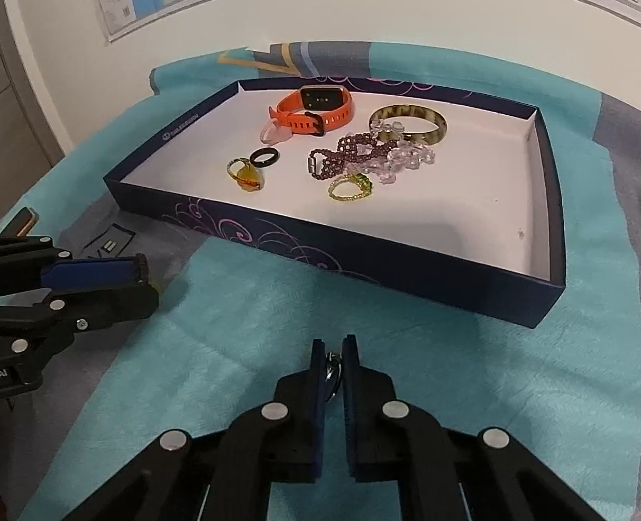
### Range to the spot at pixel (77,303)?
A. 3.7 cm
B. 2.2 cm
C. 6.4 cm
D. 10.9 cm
D

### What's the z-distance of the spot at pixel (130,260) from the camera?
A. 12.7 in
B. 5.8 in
B

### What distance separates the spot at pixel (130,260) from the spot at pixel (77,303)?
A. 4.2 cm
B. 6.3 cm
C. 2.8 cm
A

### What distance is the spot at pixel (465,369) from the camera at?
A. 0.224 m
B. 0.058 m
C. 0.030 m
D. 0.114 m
D

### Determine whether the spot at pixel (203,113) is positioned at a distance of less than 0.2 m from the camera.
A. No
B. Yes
A

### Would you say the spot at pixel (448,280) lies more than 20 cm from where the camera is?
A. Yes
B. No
B

